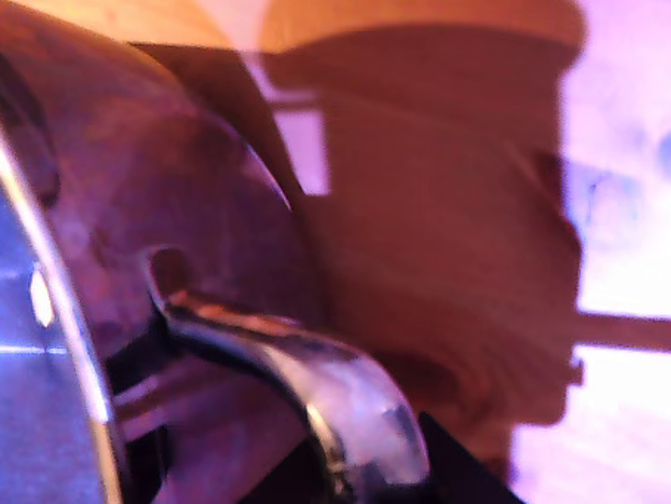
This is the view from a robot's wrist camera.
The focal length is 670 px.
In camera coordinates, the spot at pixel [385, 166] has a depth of 21cm.
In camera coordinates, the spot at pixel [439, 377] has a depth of 21cm.
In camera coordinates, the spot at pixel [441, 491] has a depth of 10cm.
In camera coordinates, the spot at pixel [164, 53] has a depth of 23cm.
